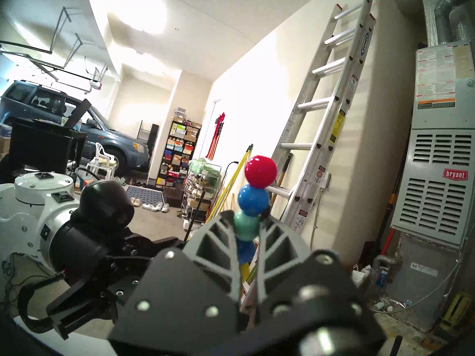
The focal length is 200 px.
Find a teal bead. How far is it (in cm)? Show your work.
Pixel: (246, 224)
Edges: (246, 215), (246, 241)
Size in pixels = 241 − 215 = 26 px
Real size ≈ 1.3 cm
Depth = focal length × real size / size in pixels = 200 × 1.3 / 26 = 10.0 cm
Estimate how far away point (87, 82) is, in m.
5.437
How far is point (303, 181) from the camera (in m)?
1.015
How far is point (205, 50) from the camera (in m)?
3.824
